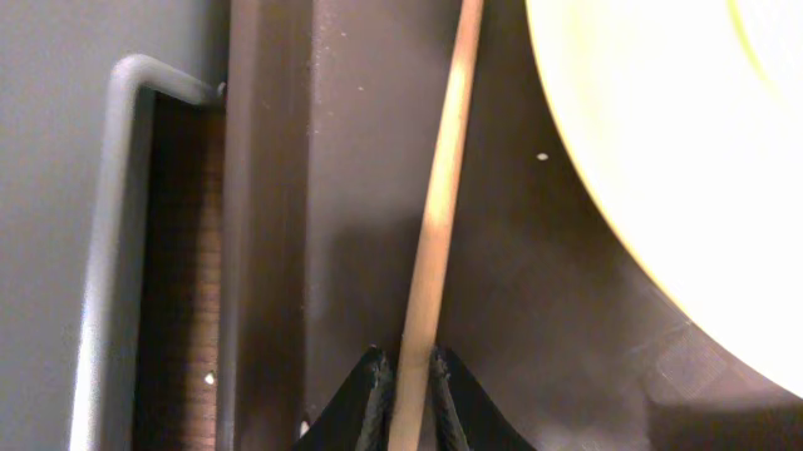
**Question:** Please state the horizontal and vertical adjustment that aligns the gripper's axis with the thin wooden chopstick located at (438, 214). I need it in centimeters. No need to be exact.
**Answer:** 1 centimeter right, 3 centimeters up

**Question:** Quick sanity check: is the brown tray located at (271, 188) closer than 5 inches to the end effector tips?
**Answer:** Yes

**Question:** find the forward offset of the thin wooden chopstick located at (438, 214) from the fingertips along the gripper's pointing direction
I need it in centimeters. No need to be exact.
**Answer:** 2 centimeters

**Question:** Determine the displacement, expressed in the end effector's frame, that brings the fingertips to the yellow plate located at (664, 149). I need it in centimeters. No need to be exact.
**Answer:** 6 centimeters right, 5 centimeters up, 2 centimeters forward

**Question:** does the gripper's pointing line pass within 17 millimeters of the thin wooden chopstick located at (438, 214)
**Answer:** No

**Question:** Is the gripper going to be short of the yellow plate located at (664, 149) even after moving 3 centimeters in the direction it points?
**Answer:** No

